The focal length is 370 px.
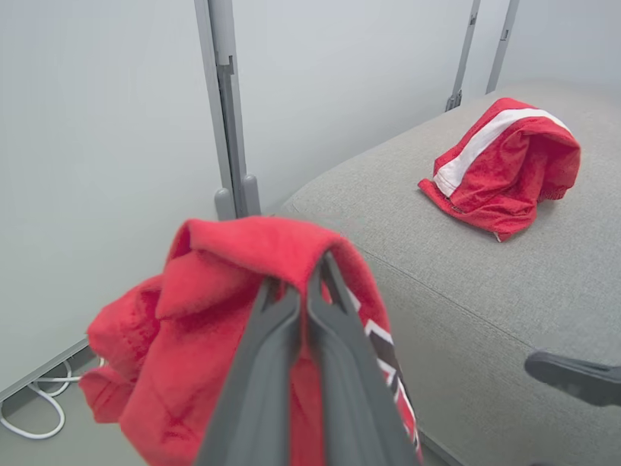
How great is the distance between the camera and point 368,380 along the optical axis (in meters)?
0.063

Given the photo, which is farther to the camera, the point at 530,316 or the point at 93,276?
the point at 93,276

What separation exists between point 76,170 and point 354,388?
24.91 inches

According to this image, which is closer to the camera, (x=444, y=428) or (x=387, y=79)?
(x=444, y=428)

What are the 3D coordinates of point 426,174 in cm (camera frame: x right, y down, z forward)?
(18.6, -9.3, 58.6)

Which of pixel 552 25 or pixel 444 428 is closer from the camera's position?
pixel 444 428

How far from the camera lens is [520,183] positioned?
1.491 ft

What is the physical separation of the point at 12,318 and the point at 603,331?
31.27 inches

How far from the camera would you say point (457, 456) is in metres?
0.477

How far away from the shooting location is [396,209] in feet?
1.720

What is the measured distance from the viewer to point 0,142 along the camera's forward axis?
476 millimetres

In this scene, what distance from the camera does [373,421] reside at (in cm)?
5.6

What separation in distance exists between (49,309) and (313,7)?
77.6 cm

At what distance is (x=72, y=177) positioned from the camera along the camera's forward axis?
0.564 metres

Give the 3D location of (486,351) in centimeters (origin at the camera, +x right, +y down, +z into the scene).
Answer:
(18.9, 12.7, 39.0)

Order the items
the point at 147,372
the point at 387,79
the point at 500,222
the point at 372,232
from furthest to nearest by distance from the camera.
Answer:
1. the point at 387,79
2. the point at 372,232
3. the point at 500,222
4. the point at 147,372

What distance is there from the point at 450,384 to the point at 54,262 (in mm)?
614

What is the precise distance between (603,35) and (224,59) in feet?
3.966

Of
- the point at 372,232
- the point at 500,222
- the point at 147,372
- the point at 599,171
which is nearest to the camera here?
the point at 147,372

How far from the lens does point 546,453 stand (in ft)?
1.208

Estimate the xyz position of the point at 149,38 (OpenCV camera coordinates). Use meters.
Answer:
(-0.248, -0.301, 0.567)

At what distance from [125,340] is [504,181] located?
0.457m

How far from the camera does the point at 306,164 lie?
99.5 centimetres
